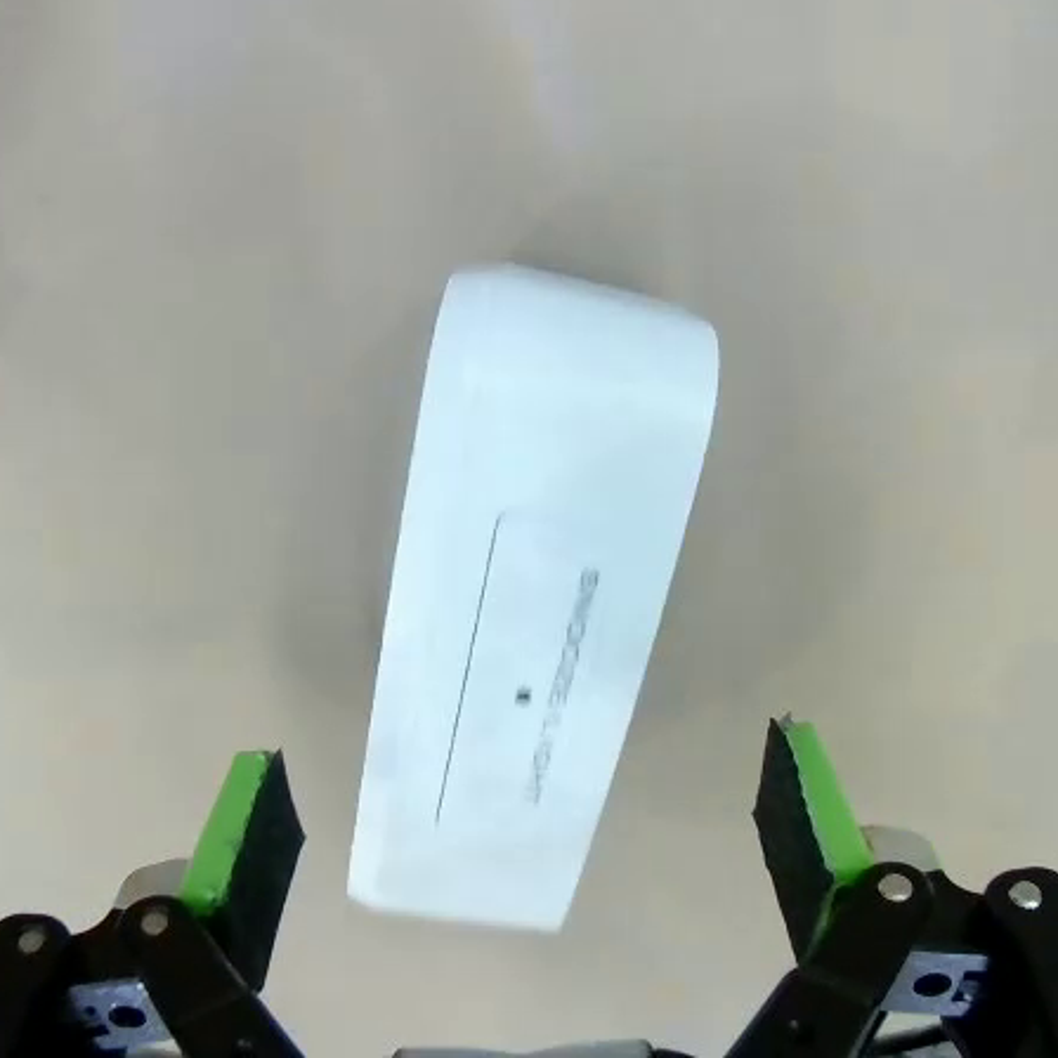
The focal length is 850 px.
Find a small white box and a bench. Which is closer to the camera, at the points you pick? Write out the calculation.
Small white box: pixel (539, 598), depth ≈ 14.2 cm
Bench: pixel (175, 211), depth ≈ 19.9 cm
Compare the depths: 14.2 < 19.9
Closer to the camera: small white box
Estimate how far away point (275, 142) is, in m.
0.191
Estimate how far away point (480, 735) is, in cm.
15.1
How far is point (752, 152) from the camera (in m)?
0.181
